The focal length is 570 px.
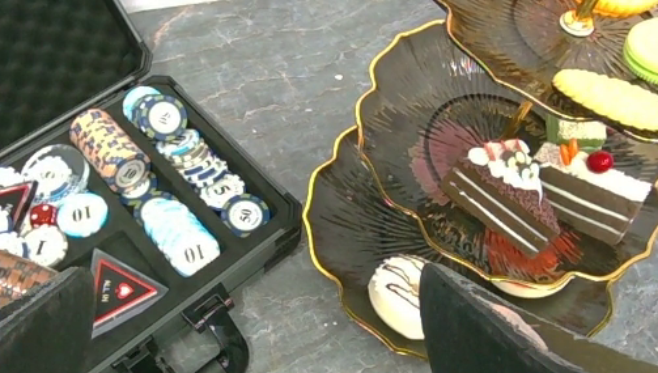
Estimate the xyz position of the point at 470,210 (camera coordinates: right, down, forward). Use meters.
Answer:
(0.086, 0.015, 0.363)

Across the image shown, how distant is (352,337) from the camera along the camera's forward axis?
442 mm

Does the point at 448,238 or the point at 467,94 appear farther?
the point at 467,94

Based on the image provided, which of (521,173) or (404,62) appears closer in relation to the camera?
(521,173)

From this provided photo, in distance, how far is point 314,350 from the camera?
1.423 feet

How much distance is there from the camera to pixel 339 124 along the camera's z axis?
56.1 centimetres

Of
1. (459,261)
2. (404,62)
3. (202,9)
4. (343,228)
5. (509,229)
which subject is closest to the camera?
(459,261)

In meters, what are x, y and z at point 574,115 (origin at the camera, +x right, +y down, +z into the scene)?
(0.096, -0.028, 0.238)

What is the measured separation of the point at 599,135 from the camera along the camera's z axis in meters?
0.373

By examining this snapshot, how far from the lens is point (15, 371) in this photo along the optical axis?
92mm

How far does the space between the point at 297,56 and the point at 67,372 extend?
0.523 meters

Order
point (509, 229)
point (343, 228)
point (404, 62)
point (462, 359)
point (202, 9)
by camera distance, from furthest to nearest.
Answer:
point (202, 9) > point (343, 228) > point (404, 62) > point (509, 229) > point (462, 359)

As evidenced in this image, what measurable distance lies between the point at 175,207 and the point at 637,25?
0.322 metres

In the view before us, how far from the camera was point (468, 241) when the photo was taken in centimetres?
35.1

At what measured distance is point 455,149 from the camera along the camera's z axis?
0.389 m

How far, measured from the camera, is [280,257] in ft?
1.505

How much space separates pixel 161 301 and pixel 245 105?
0.241m

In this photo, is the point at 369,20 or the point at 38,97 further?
the point at 369,20

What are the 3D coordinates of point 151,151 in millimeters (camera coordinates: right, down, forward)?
(-151, -30, 466)

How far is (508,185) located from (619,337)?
20.2 cm

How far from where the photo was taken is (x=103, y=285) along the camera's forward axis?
1.305 feet

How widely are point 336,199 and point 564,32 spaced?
22.7cm

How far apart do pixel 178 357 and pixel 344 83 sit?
32.2 centimetres
